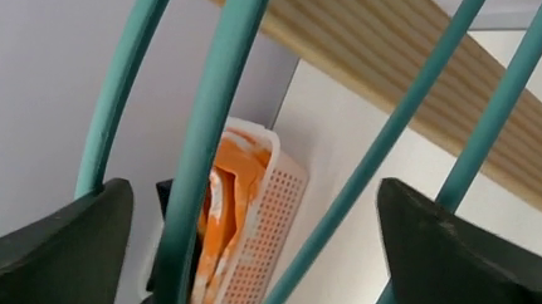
remaining fingertip advance to the wooden rail located at 343,9?
5.8 cm
Side of the wooden rail located at 343,9 with respect to the end effector: left or right?
Right
